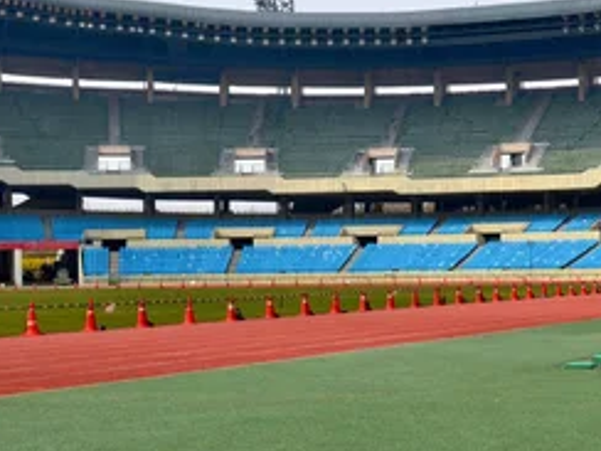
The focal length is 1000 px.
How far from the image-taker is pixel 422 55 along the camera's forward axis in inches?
3087

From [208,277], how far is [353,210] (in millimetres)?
15946

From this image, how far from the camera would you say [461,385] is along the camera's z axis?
948 centimetres

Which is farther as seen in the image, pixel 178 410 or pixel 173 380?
pixel 173 380

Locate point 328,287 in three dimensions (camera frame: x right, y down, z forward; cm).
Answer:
(161, 347, 5608)

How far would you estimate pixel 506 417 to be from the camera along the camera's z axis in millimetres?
7318

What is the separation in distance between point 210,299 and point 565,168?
3815 centimetres

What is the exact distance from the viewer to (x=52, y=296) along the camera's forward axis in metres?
43.9

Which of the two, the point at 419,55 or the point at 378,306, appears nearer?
the point at 378,306

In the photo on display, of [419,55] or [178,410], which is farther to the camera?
[419,55]

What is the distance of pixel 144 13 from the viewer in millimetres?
71999

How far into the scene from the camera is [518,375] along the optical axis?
10211mm

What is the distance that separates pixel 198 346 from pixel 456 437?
9736 mm

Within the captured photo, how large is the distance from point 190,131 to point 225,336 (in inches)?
2495

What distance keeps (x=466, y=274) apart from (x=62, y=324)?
4207 centimetres

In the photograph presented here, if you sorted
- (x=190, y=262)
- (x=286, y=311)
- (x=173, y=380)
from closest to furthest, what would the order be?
(x=173, y=380)
(x=286, y=311)
(x=190, y=262)

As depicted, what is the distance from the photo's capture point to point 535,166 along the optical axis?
233 ft

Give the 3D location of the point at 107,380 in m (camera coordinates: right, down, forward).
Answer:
(-2.10, 1.70, 11.03)

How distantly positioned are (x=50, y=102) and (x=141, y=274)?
19099mm

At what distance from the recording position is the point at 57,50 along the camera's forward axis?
79.1 m

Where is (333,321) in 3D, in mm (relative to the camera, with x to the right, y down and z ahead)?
(747, 2145, 22199)

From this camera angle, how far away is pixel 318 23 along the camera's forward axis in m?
74.2

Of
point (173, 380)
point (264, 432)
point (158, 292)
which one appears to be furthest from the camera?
point (158, 292)
